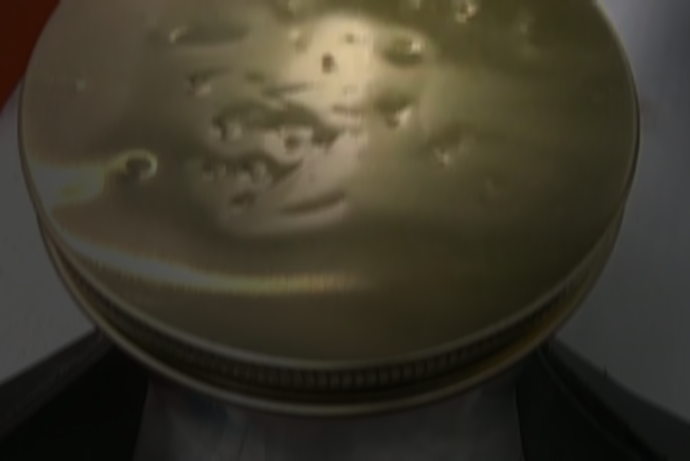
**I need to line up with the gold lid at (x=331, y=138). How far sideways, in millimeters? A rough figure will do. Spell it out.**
right: two millimetres

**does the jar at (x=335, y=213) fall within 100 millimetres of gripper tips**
yes

